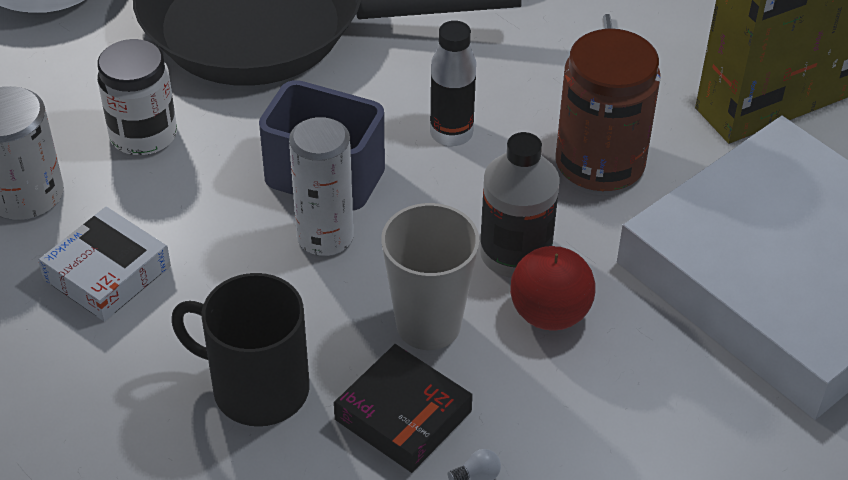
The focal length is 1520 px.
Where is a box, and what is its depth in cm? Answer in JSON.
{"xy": [403, 407], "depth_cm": 126.1}
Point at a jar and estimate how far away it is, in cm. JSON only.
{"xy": [607, 109], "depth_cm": 137.9}
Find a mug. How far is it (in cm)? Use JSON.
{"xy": [252, 324], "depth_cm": 130.3}
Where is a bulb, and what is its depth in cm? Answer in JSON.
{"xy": [478, 467], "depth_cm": 122.7}
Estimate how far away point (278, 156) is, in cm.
142.7
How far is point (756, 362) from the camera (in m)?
1.31
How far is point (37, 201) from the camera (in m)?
1.42
